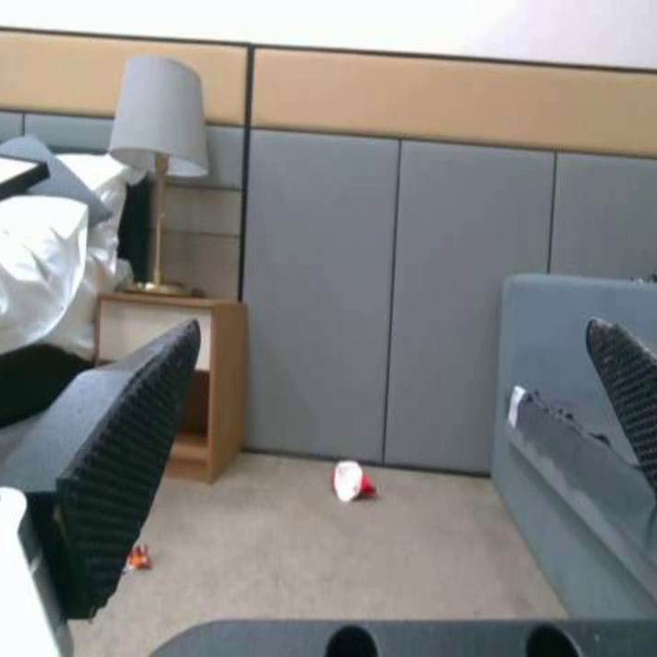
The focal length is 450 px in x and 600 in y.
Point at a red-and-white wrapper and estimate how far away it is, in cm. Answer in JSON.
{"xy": [351, 484], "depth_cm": 133.6}
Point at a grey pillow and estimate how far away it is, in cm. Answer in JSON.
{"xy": [62, 183], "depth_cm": 126.2}
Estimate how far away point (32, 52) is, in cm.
160.4
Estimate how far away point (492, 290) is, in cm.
153.6
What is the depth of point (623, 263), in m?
1.49
